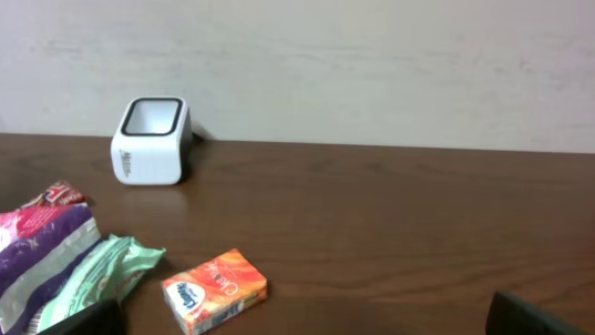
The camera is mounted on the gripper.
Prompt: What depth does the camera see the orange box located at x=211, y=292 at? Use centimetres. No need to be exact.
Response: About 29 centimetres

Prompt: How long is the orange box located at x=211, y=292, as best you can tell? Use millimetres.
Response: About 73 millimetres

